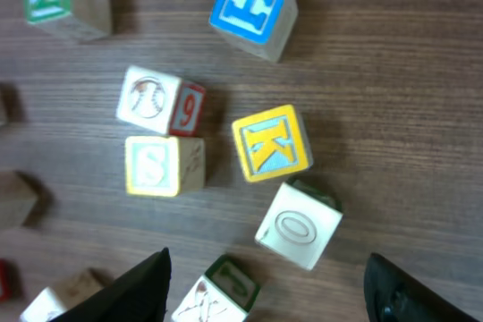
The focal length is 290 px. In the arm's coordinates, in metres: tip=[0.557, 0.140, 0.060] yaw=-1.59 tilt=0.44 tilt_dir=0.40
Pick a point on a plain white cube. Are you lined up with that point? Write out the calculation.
Plain white cube: pixel (300, 222)
Spot straight below the gripper: (283, 233)
Error right in the image ~ 0.008 m
Error up in the image ~ 0.005 m
Image right, in the arm's axes = (cos(yaw), sin(yaw)) = (cos(-1.59), sin(-1.59)) = (-0.019, -1.000)
Image up, in the arm's axes = (-sin(yaw), cos(yaw)) = (1.000, -0.019)
Move = error right * image right + error up * image up = 0.008 * (-0.019, -1.000) + 0.005 * (1.000, -0.019) = (0.005, -0.008) m
New position = tip + move = (0.557, 0.140) + (0.005, -0.008) = (0.562, 0.132) m
Distance to move = sqrt(0.005**2 + (-0.008)**2) = 0.009 m
Lined up (within 0.02 m)? 0.009 < 0.02, so yes
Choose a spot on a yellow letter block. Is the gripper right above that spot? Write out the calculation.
Yellow letter block: pixel (271, 138)
Spot straight below the gripper: (283, 233)
Error right in the image ~ -0.006 m
Error up in the image ~ 0.043 m
Image right, in the arm's axes = (cos(yaw), sin(yaw)) = (cos(-1.59), sin(-1.59)) = (-0.019, -1.000)
Image up, in the arm's axes = (-sin(yaw), cos(yaw)) = (1.000, -0.019)
Move = error right * image right + error up * image up = -0.006 * (-0.019, -1.000) + 0.043 * (1.000, -0.019) = (0.043, 0.005) m
New position = tip + move = (0.557, 0.140) + (0.043, 0.005) = (0.600, 0.145) m
Distance to move = sqrt(0.043**2 + 0.005**2) = 0.043 m
Lined up (within 0.02 m)? 0.043 >= 0.02, so no
